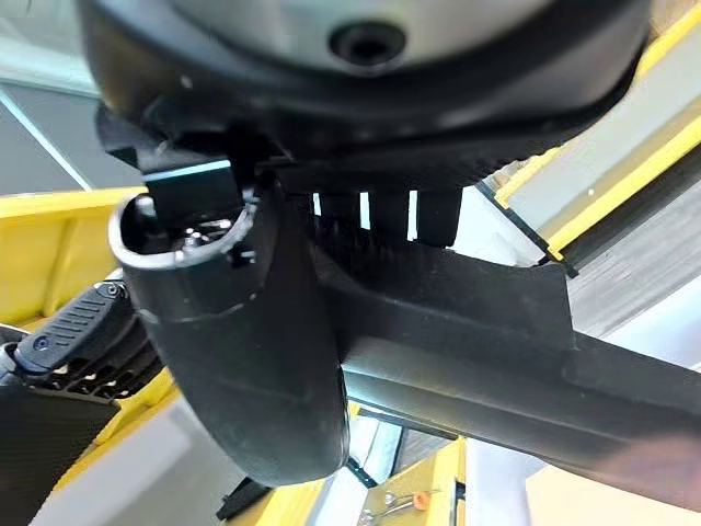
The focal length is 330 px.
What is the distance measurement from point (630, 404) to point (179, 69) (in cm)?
11.3

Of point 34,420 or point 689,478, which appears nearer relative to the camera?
point 689,478

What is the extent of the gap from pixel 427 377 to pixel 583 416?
0.129ft

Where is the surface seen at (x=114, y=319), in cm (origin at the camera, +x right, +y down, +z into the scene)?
(-10.1, 2.1, 14.2)

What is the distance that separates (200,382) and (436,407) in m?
0.059

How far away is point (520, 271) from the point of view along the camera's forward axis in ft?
0.315

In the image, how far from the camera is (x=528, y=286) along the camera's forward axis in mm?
91

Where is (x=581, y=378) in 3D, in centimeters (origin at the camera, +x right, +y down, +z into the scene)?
(5.5, 2.5, 7.9)

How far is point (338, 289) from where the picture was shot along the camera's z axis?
0.254ft

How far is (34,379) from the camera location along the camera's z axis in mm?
129

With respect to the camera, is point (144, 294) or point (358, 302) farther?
point (358, 302)

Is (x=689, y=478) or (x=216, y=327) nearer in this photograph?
(x=216, y=327)

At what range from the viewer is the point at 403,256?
9.0 centimetres

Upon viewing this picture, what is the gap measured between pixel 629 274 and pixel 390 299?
5.028 feet

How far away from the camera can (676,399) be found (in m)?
0.078

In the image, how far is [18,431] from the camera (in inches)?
4.95

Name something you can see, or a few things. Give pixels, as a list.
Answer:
- yellow shelf [43, 251]

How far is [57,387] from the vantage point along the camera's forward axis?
0.134m
